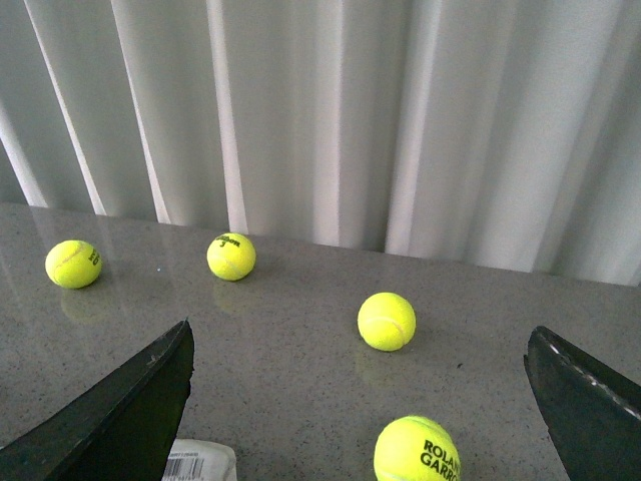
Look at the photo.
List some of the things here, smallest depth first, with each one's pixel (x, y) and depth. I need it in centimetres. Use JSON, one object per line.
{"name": "yellow tennis ball", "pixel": [412, 448], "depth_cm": 30.0}
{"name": "yellow tennis ball", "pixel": [386, 321], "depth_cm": 44.5}
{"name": "yellow tennis ball", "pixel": [73, 264], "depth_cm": 53.3}
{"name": "yellow tennis ball", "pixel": [231, 256], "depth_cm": 55.5}

